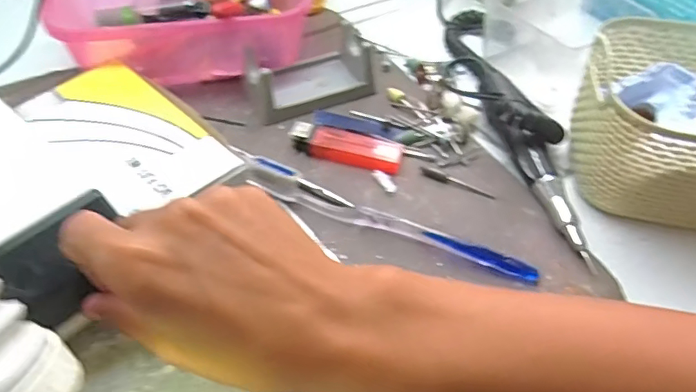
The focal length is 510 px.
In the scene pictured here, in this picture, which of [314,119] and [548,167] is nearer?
[548,167]

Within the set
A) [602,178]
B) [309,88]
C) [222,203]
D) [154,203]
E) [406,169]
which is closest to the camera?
[222,203]

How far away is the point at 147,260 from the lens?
0.192 metres

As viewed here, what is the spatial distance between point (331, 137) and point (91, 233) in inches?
7.56

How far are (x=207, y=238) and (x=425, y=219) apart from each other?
16.5 centimetres

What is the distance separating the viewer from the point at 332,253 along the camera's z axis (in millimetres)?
309

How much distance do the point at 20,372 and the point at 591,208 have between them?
32.6 centimetres

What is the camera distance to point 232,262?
0.202m

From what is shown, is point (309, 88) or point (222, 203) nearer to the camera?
point (222, 203)

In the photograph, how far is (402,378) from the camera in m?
0.201

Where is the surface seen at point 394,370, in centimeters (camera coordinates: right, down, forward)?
(1.8, 6.8, 20.1)

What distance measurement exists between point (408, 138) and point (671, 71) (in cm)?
18.0

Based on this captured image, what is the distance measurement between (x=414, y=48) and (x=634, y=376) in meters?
0.360

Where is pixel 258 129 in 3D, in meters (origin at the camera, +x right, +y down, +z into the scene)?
(-0.067, -0.050, 0.383)

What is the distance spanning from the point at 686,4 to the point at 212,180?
41.7 cm

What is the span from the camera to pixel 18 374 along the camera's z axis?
14.7 cm

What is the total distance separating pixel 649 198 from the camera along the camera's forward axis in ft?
1.022

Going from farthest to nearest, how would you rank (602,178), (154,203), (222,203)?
1. (602,178)
2. (154,203)
3. (222,203)

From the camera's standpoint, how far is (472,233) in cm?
32.3

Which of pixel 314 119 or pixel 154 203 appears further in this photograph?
pixel 314 119

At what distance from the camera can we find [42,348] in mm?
160

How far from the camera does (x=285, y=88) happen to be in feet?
1.347

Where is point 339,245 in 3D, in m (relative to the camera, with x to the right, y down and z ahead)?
(-0.005, 0.030, 0.314)
